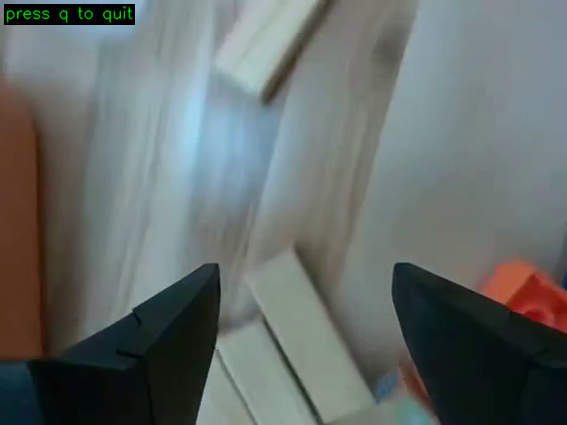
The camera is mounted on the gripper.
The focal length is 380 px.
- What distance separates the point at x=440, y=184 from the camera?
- around 6.6 inches
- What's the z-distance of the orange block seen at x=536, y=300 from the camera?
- around 5.9 inches
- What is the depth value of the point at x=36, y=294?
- around 6.7 inches
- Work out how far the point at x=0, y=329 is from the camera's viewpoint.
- around 5.8 inches
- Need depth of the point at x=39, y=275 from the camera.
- around 6.9 inches
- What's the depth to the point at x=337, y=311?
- around 6.9 inches
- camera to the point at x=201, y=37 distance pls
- around 6.5 inches
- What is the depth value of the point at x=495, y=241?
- around 6.6 inches
